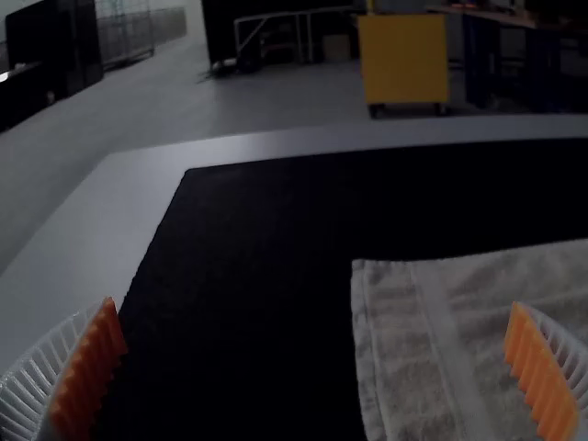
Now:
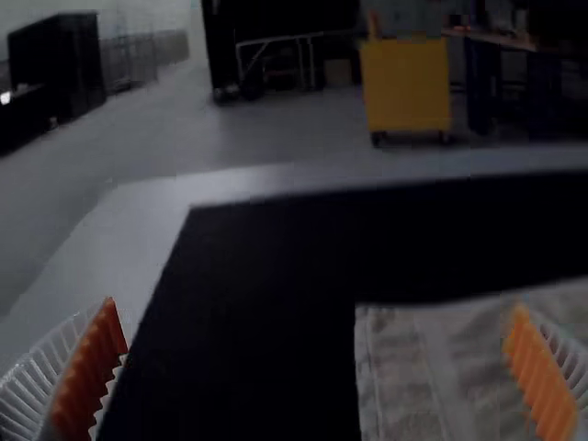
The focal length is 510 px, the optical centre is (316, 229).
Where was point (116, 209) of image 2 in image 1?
[112, 174]
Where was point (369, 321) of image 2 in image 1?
[366, 273]
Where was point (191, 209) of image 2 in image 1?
[186, 172]
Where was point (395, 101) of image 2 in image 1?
[393, 75]
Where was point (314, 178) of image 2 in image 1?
[311, 141]
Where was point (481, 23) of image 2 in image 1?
[480, 2]
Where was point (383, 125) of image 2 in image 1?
[381, 98]
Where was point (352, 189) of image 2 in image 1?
[349, 151]
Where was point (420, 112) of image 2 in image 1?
[418, 86]
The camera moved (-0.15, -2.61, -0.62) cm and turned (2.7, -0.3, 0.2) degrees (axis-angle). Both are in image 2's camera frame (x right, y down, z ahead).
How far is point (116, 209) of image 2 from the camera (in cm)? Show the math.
Match in image 1: (112, 174)
Lens distortion: too large to triangulate
Depth ≈ 94.2 cm
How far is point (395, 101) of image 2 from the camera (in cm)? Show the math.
Match in image 1: (393, 75)
Lens distortion: too large to triangulate
Depth ≈ 379.5 cm
